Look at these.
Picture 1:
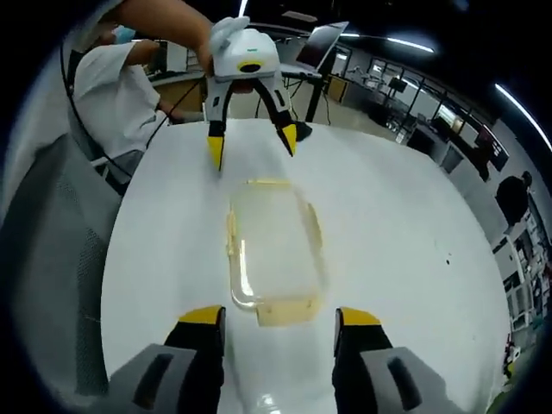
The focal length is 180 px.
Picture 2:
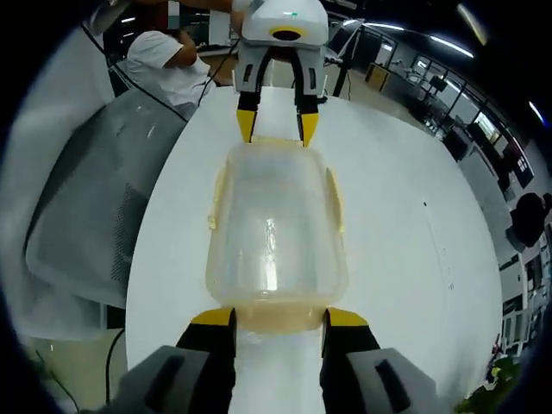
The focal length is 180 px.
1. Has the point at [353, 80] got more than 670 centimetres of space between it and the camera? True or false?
False
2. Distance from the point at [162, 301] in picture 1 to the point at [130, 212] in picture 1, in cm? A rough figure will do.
About 15 centimetres
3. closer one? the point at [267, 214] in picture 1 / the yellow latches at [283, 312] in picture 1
The yellow latches at [283, 312] in picture 1
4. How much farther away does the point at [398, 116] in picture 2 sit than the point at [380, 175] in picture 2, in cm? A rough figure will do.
About 216 centimetres
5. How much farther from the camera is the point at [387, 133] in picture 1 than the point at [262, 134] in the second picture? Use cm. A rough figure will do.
279 centimetres
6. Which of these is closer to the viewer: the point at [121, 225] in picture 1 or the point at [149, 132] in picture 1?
The point at [121, 225] in picture 1
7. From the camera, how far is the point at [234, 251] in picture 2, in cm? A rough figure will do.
About 18 centimetres
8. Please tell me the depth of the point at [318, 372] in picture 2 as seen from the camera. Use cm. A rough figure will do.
About 17 centimetres
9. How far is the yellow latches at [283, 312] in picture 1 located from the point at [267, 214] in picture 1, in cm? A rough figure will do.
About 13 centimetres
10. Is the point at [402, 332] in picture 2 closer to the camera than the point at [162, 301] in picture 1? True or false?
False
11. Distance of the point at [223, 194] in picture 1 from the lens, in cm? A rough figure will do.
About 26 centimetres
